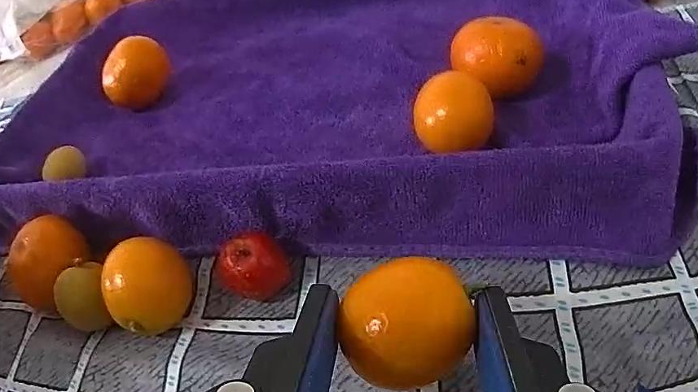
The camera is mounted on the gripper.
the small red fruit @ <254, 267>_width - 0.024 meters
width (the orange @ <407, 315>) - 0.031 meters
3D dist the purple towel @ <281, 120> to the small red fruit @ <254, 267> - 0.095 meters
